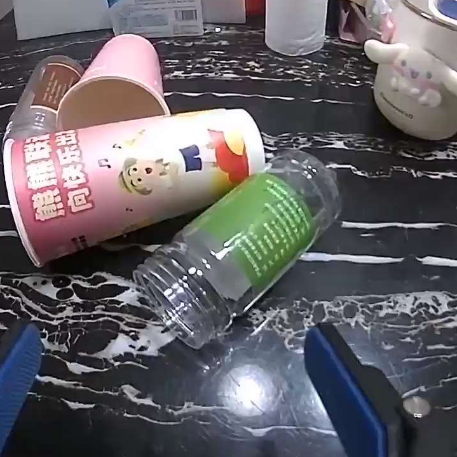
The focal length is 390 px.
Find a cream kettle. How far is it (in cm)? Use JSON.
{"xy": [433, 46], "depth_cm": 23.2}
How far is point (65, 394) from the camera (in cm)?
21.5
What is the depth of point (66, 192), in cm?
22.1
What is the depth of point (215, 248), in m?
0.199
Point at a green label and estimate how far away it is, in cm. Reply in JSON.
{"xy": [264, 224], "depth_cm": 20.6}
